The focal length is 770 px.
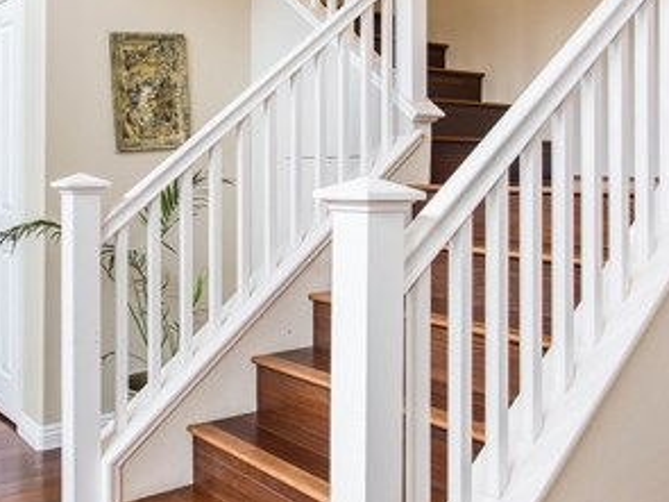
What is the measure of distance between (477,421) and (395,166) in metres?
1.16

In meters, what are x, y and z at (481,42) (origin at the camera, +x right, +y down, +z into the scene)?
(0.77, -1.12, 4.10)

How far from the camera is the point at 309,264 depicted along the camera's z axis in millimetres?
2781

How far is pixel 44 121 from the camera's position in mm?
3123

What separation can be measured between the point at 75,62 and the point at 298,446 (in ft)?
6.21

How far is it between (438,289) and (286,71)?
0.92m

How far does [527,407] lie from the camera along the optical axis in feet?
5.76

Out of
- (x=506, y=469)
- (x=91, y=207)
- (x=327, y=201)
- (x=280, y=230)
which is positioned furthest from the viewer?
(x=280, y=230)

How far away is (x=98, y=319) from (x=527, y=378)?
124 cm

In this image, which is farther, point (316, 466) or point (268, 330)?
point (268, 330)

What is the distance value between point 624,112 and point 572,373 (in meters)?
0.63

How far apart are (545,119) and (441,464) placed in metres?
0.97

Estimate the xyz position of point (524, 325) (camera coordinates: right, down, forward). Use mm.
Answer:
(396, 152, 1715)

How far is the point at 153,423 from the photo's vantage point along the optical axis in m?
2.39

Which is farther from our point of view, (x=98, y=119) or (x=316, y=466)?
(x=98, y=119)

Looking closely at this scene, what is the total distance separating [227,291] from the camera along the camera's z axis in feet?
11.6

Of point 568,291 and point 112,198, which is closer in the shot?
point 568,291

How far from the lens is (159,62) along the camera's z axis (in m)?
3.41

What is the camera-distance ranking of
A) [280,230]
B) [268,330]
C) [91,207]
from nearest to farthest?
[91,207] → [268,330] → [280,230]

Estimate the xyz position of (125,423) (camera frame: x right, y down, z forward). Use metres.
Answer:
(-0.66, 0.54, 2.41)

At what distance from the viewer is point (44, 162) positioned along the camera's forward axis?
3144mm

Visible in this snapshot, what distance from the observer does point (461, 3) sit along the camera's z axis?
4169 millimetres

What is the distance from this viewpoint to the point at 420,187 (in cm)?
302
